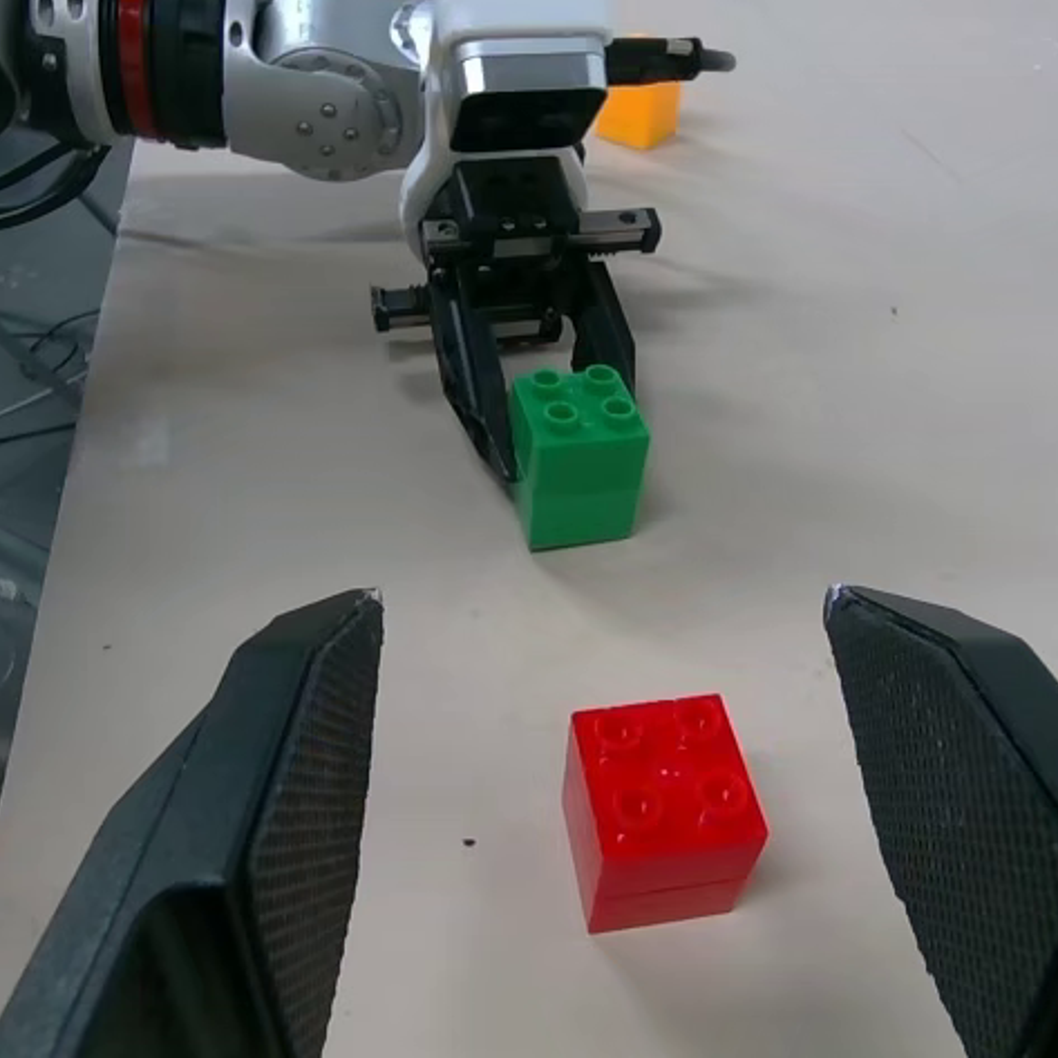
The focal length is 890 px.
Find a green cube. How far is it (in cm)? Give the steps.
Pixel: (580, 430)
Edge pixels: (576, 375), (586, 543)
Size in pixels = √((586 - 576)² + (543 - 375)²) = 168 px
True size ≈ 4.5 cm
Depth = focal length × true size / size in pixels = 890 × 4.5 / 168 = 23.8 cm
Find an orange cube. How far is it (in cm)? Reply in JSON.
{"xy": [638, 112], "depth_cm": 40.7}
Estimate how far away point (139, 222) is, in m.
0.358
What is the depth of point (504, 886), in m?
0.176
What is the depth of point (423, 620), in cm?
22.2
